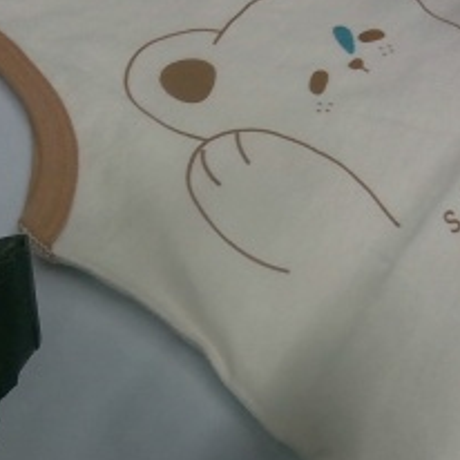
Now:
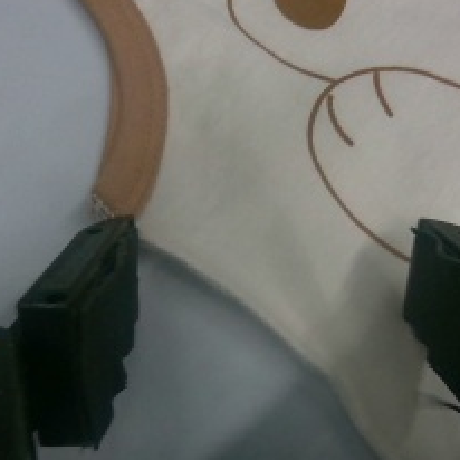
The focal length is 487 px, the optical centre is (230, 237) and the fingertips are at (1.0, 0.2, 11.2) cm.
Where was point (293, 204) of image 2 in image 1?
[176, 228]
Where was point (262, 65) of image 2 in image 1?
[151, 129]
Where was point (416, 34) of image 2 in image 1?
[266, 105]
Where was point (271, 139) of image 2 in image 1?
[158, 182]
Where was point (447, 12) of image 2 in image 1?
[288, 89]
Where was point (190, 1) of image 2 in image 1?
[95, 82]
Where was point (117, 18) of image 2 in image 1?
[36, 96]
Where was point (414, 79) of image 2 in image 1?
[265, 137]
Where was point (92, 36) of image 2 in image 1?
[18, 111]
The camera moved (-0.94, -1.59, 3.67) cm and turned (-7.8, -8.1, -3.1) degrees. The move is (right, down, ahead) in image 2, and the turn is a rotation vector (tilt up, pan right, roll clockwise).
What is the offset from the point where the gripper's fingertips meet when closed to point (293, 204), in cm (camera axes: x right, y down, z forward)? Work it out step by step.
Match in image 1: (176, 228)
Lens distortion: small
Corrected for the turn = (176, 228) rotated by (7.8, 8.1, 3.1) degrees = (247, 160)
Parallax in x = 247 - 293 = -46 px
Pixels from centre = 247 - 230 = 17 px
Depth = (focal length · move right - pixels from centre · move ahead) / parallax = (487 · (-0.94) - 17 · 3.67) / (-46) = (-457.78 - 62.39) / (-46) = -520.17 / (-46) = 11.3 cm
Right of the camera = (x - centre x) · depth / focal length = (293 - 230) · 11.3 / 487 = 1.5 cm
Down from the camera = (y - centre y) · depth / focal length = (204 - 237) · 11.3 / 487 = -0.8 cm
Offset = (right, down, depth) - fingertips = (1.5, -0.8, 11.3) - (1.0, 0.2, 11.2) = (0.5, -1.0, 0.1) cm
Is that point where the fingertips would close? yes
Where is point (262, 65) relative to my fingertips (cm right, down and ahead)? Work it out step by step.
Match in image 1: (151, 129)
Lens distortion: small
Corrected for the turn = (151, 129) rotated by (7.8, 8.1, 3.1) degrees = (227, 56)
Parallax in x = 227 - 262 = -35 px
Pixels from centre = 227 - 230 = -3 px
Depth = (focal length · move right - pixels from centre · move ahead) / parallax = (487 · (-0.94) - (-3) · 3.67) / (-35) = (-457.78 - (-11.01)) / (-35) = -446.77 / (-35) = 12.8 cm
Right of the camera = (x - centre x) · depth / focal length = (262 - 230) · 12.8 / 487 = 0.8 cm
Down from the camera = (y - centre y) · depth / focal length = (65 - 237) · 12.8 / 487 = -4.5 cm
Offset = (right, down, depth) - fingertips = (0.8, -4.5, 12.8) - (1.0, 0.2, 11.2) = (-0.2, -4.7, 1.6) cm
Is that point where the fingertips would close? no
